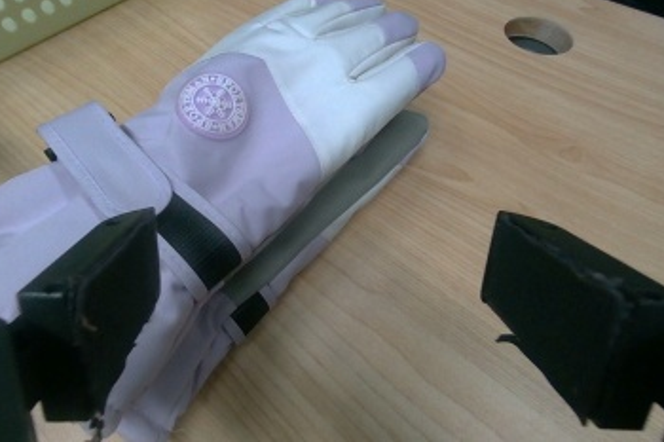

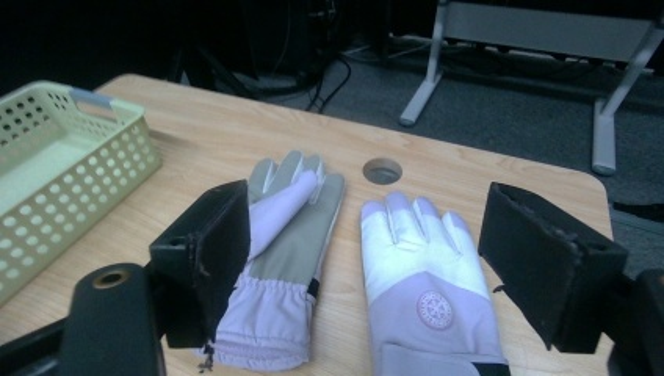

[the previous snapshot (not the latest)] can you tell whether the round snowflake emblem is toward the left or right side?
Left.
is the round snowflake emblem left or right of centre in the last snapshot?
Right.
